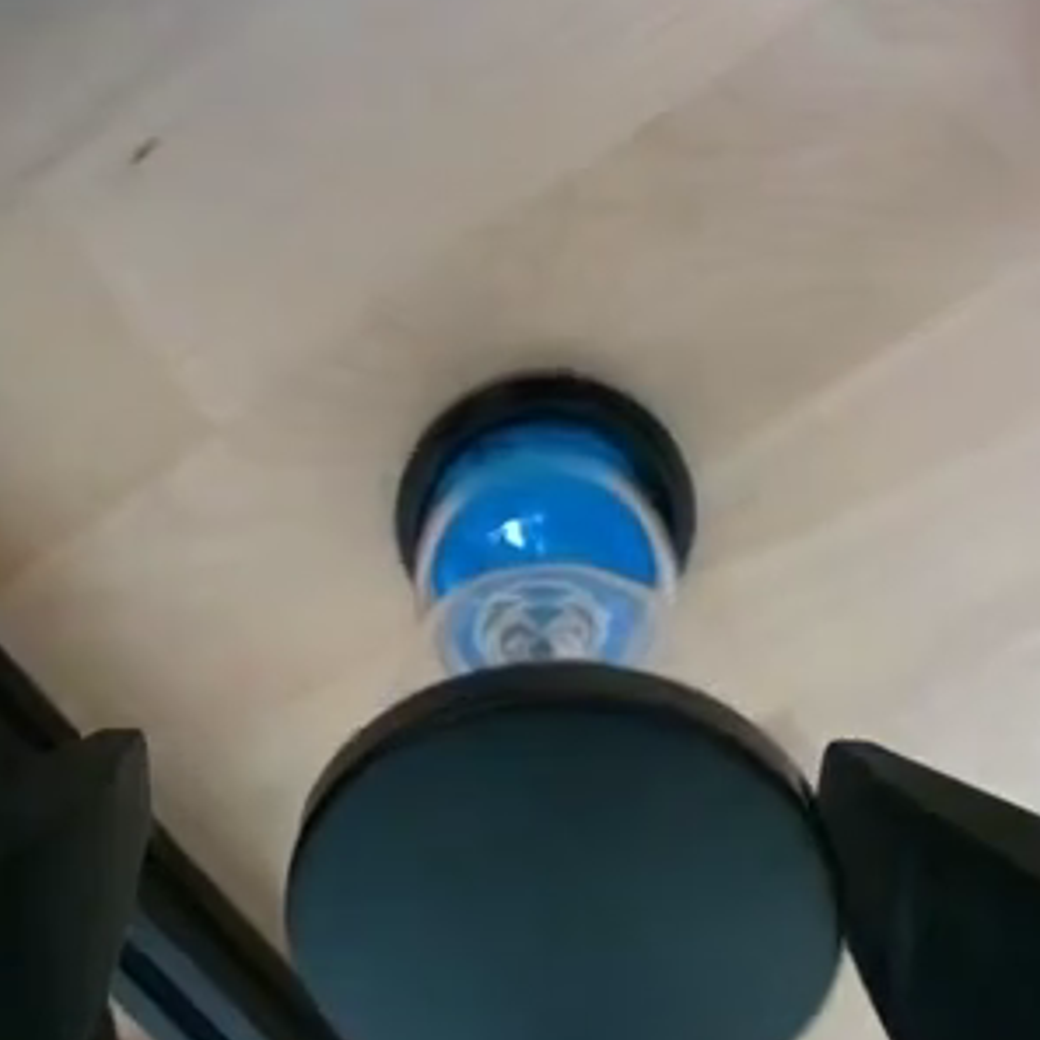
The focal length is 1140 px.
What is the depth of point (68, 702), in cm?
20.7
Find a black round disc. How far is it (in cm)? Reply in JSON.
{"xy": [558, 905], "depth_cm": 9.0}
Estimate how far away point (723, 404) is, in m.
0.174
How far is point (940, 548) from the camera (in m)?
0.180
